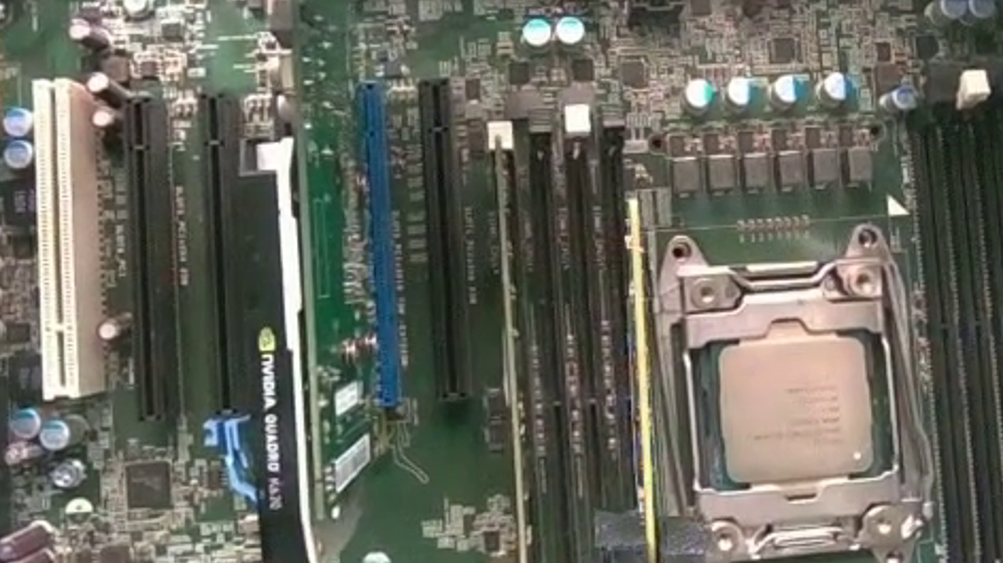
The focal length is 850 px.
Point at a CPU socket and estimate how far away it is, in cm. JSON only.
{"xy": [797, 447], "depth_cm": 23.8}
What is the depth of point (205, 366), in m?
0.23
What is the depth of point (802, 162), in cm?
24.5
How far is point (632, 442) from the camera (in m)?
0.24
